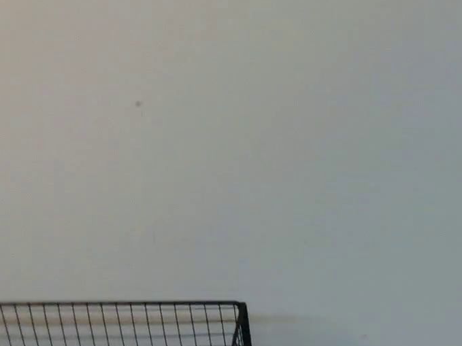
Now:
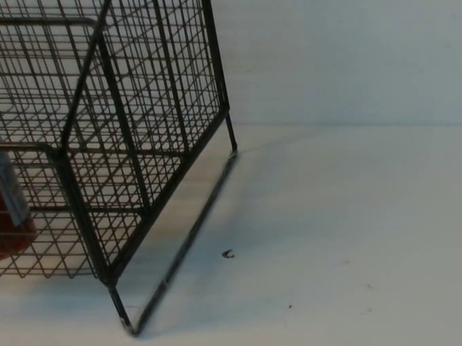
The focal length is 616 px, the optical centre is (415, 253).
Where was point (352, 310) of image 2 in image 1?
out of view
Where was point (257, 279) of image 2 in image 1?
out of view
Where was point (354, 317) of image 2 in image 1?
out of view
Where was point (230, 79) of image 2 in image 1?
out of view
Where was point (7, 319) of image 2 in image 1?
out of view
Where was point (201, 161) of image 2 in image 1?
out of view
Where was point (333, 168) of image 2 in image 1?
out of view
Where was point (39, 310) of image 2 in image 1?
out of view
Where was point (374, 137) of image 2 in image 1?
out of view
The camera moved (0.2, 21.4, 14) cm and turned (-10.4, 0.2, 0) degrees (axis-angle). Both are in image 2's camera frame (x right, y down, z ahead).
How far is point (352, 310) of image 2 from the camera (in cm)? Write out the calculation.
In image 1: out of view, so can't triangulate
Estimated depth ≈ 37.4 cm
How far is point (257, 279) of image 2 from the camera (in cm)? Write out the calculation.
In image 1: out of view, so can't triangulate
Estimated depth ≈ 39.9 cm
